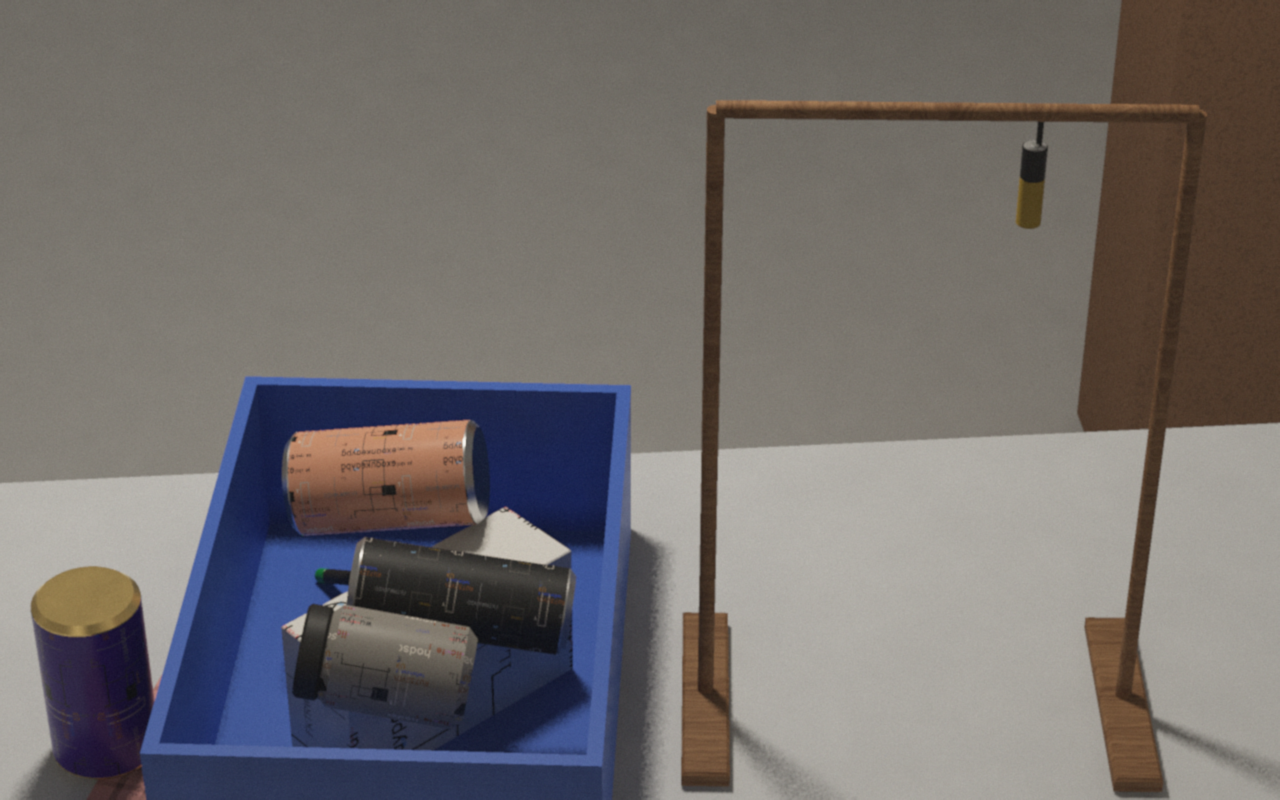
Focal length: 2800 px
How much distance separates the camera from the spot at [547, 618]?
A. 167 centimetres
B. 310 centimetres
A.
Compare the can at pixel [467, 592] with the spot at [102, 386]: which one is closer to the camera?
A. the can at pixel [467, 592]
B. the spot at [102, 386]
A.
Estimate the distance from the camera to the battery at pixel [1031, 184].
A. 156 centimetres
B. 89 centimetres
A.
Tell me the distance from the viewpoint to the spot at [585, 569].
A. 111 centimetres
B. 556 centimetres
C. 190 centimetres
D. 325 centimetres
C.
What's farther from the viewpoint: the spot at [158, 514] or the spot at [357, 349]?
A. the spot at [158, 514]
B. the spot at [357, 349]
B.
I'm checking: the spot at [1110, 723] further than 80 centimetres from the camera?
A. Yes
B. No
A.
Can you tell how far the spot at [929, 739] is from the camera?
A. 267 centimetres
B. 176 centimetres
B.
